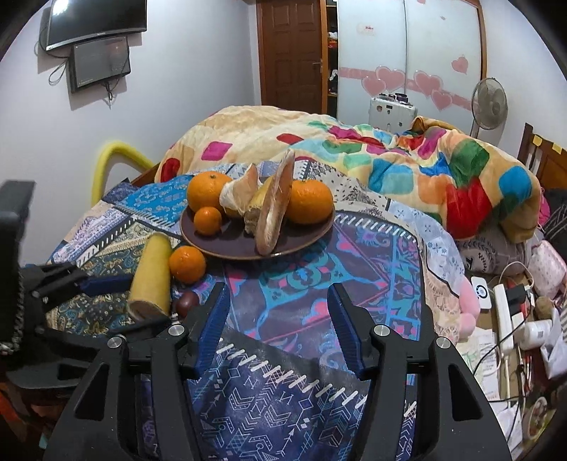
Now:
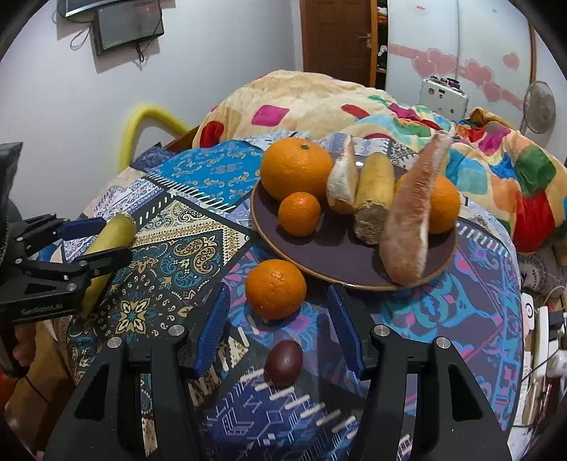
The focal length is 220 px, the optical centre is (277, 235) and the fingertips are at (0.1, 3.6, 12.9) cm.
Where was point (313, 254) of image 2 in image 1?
[216, 245]
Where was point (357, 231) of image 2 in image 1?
[246, 228]
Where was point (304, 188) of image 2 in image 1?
[211, 204]
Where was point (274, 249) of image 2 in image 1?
[189, 242]
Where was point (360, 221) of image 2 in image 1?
[247, 221]
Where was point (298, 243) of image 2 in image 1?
[208, 240]
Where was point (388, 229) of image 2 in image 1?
[258, 222]
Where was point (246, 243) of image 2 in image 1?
[178, 244]
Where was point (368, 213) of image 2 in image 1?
[250, 214]
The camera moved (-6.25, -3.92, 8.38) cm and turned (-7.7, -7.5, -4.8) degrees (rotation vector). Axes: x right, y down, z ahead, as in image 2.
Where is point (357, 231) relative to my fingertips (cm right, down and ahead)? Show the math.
Same point in image 1: (246, 228)
Lens distortion: small
With the camera's turn undone = (246, 228) rotated by (7.7, 7.5, 4.8) degrees = (277, 197)
Shift in x = 277 - 357 = -80 px
Pixels from centre = 277 - 277 = 0 px
Depth = (focal length × move right - pixels from centre × move ahead) / shift = (220 × (-6.25) - 0 × 8.38) / (-80) = (-1375 - 0) / (-80) = -1375 / (-80) = 17.2 cm
Right of the camera ≈ 6.6 cm
Down from the camera ≈ -0.3 cm
Offset = (right, down, depth) - fingertips = (6.6, -0.3, 17.2) - (0.1, 3.6, 12.9) = (6.5, -3.9, 4.3) cm
Between the fingers? no
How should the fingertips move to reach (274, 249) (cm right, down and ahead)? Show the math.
Same point in image 1: (189, 242)
Lens distortion: too large to triangulate
Estimated depth ≈ 14.8 cm
Right of the camera = (x - centre x) × depth / focal length = (274 - 277) × 14.8 / 220 = -0.2 cm
Down from the camera = (y - centre y) × depth / focal length = (249 - 235) × 14.8 / 220 = 0.9 cm
Offset = (right, down, depth) - fingertips = (-0.2, 0.9, 14.8) - (0.1, 3.6, 12.9) = (-0.3, -2.7, 1.9) cm
Between the fingers? no
